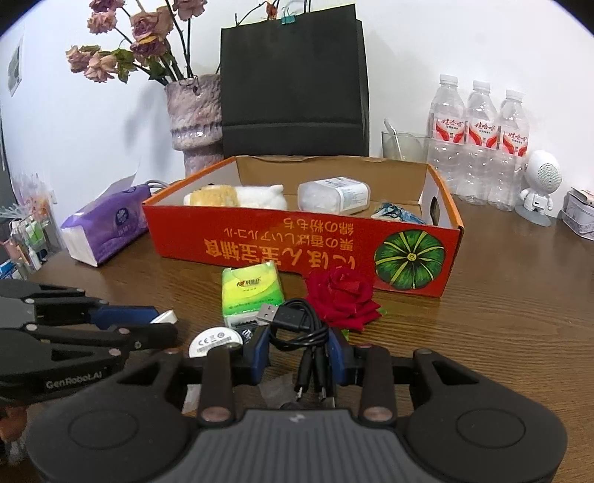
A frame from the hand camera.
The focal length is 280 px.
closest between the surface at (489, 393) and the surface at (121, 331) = surface at (489, 393)
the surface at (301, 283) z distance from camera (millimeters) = 256
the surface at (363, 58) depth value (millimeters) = 331
